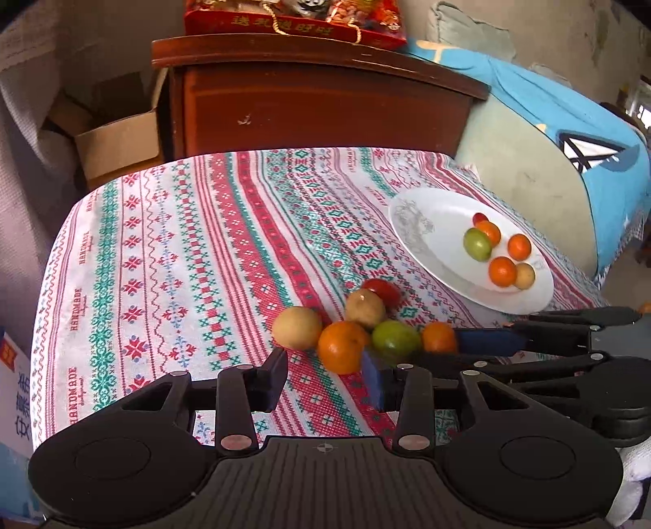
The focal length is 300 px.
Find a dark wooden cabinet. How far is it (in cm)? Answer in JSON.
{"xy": [317, 101], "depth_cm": 30.2}
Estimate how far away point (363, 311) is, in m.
0.194
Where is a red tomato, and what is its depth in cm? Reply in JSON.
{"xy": [382, 291], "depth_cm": 21.6}
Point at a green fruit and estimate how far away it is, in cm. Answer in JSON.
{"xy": [396, 336], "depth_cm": 17.8}
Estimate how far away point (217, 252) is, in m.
0.238
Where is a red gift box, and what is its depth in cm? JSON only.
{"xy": [293, 21], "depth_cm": 36.3}
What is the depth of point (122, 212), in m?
0.247
